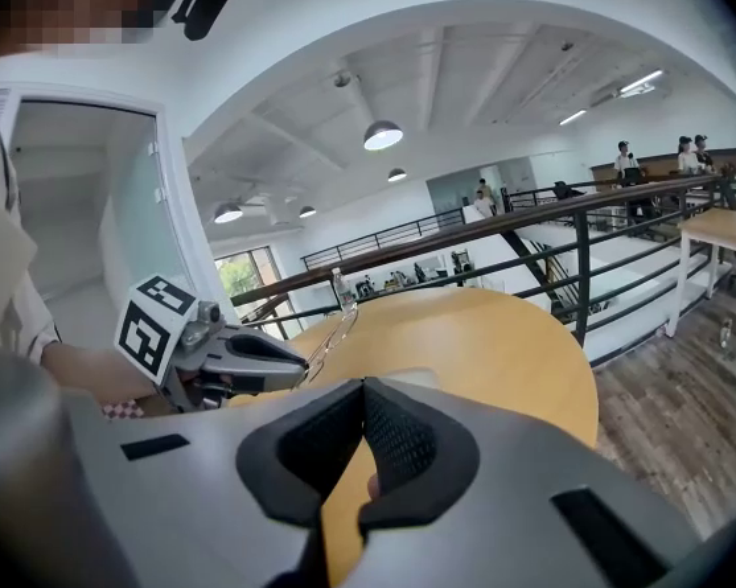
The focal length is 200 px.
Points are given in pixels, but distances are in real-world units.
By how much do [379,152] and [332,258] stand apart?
384.0 centimetres

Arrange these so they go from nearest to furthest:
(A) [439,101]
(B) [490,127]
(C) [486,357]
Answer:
(C) [486,357], (A) [439,101], (B) [490,127]

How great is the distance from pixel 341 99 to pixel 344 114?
49.1 cm

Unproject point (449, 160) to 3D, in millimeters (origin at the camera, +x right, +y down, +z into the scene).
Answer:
(2518, -4033, 5059)

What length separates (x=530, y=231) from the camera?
13.710 ft

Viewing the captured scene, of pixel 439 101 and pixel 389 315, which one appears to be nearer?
pixel 389 315

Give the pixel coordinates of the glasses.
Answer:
(334, 336)

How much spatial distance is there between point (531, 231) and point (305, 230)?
7.028 metres

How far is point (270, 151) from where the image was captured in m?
3.389

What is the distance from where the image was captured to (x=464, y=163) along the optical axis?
5020mm

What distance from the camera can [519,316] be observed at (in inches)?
19.25

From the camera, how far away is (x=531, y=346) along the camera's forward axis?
1.246 ft

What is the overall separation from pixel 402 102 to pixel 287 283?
4.822 meters

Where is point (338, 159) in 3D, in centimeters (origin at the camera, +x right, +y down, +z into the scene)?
(-84.6, -387.0, 498.0)

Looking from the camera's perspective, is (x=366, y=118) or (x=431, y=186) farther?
(x=431, y=186)

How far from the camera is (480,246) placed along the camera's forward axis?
4.722 meters

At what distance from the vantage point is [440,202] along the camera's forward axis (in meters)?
5.697

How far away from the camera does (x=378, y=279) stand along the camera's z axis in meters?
6.737
